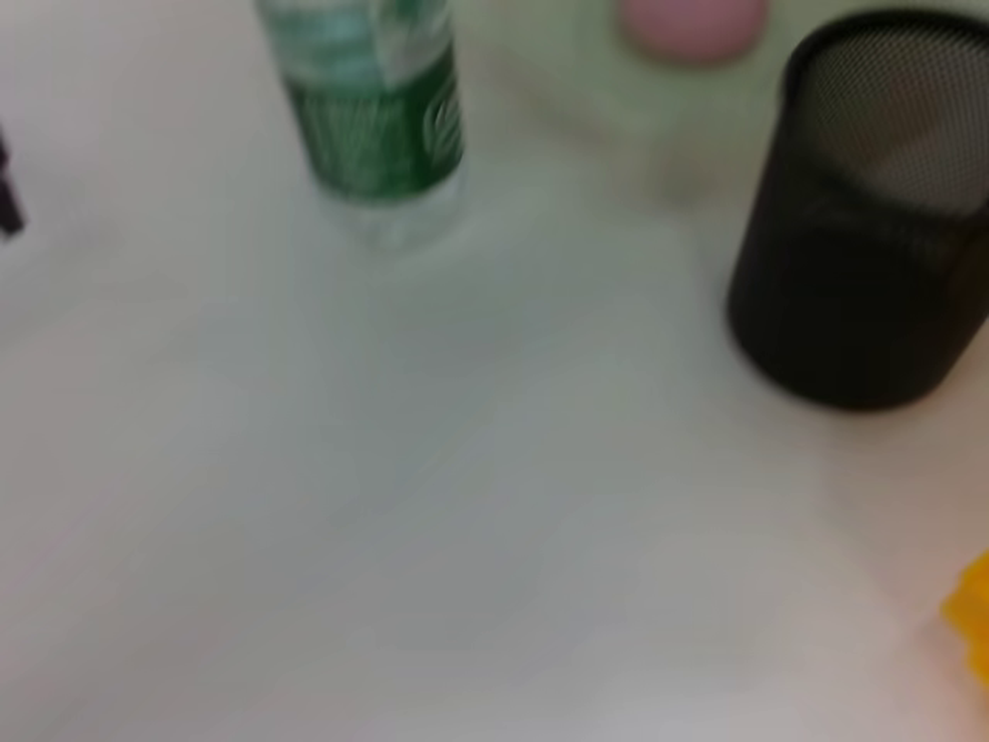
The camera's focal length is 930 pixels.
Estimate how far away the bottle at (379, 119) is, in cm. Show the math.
Actual size ≈ 5.4 cm
Edges: (300, 127), (460, 111)
Size in the image = √((460 - 300)² + (127 - 111)²) = 161 px
Distance = focal length · actual size / size in the image = 930 · 5.4 / 161 = 31.2 cm
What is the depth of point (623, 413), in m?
0.319
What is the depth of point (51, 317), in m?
0.346
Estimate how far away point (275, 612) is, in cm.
28.6
